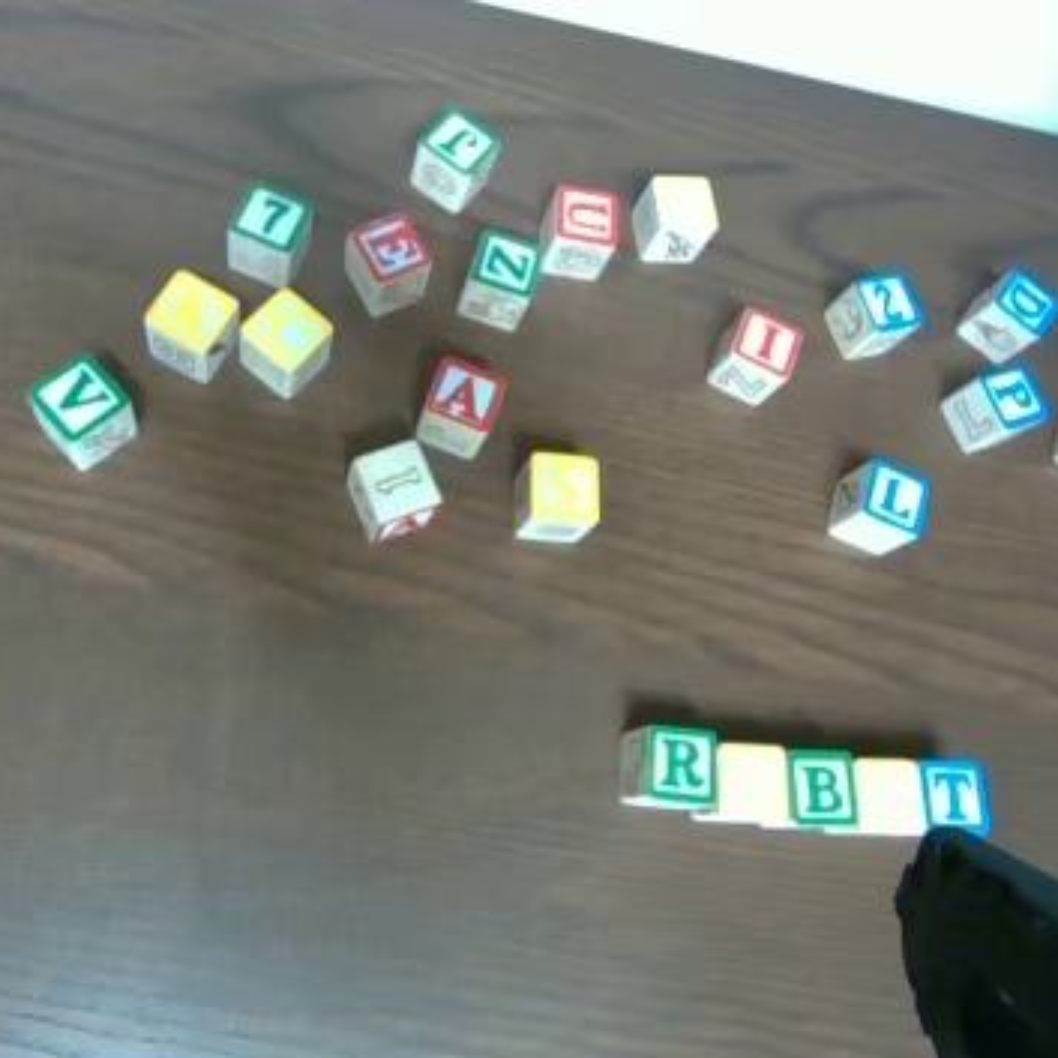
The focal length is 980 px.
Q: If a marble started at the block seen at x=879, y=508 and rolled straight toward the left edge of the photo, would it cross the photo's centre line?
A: yes
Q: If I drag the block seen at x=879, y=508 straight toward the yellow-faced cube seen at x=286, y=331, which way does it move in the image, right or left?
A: left
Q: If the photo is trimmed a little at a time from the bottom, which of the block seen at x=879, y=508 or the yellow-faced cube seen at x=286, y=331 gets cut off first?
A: the block
